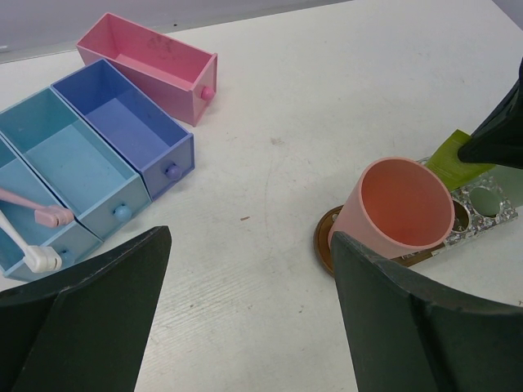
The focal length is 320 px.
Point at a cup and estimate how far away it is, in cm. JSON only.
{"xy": [396, 211], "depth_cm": 34.7}
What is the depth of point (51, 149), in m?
0.415
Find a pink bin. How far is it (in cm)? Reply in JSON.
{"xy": [175, 73], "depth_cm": 48.5}
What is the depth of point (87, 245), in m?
0.355
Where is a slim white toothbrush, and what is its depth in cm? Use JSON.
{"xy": [42, 259], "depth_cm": 27.6}
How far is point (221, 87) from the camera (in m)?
0.500
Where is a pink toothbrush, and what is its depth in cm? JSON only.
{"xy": [53, 216], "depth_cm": 29.3}
